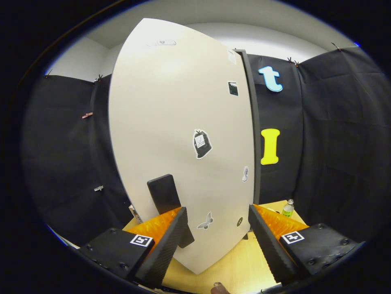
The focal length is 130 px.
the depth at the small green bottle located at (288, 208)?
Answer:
486 mm
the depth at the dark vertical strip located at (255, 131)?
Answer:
365 mm
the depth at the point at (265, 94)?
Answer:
848 mm
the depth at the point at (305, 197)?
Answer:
804 mm
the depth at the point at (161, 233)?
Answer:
86 mm
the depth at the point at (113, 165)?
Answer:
863 mm
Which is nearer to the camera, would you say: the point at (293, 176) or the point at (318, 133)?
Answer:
the point at (318, 133)
